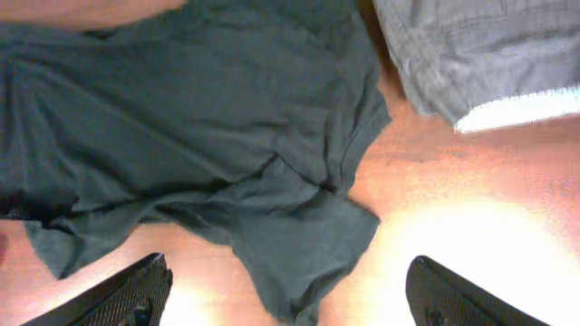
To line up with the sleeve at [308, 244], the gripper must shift right.
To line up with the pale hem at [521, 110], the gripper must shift right.
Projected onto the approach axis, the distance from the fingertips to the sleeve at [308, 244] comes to 244 millimetres.
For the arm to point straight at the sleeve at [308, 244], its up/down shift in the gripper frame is 196 millimetres down.
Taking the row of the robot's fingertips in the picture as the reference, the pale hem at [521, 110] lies above it.
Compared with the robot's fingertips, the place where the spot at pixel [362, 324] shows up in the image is lower.
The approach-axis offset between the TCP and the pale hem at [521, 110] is 258 millimetres.
